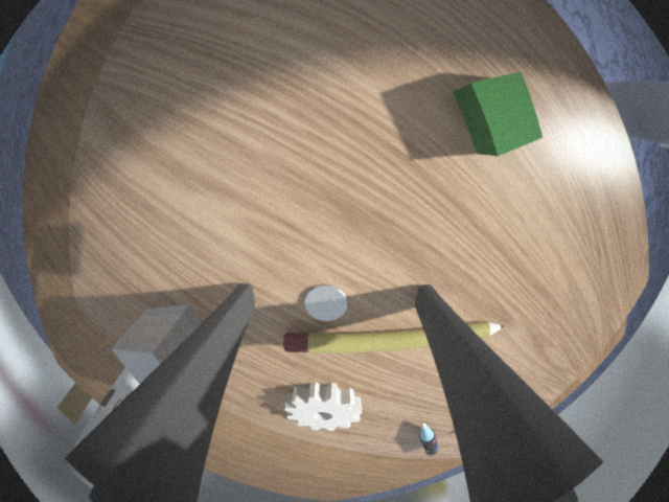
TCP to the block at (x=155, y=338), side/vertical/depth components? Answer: 9.1 cm left; 1.2 cm down; 2.9 cm back
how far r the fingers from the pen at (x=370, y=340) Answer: 3.0 cm
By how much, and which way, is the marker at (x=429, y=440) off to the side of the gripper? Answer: 8.9 cm right
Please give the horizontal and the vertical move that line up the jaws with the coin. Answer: 0.5 cm left; 0.3 cm down
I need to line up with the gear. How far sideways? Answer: 0.7 cm left
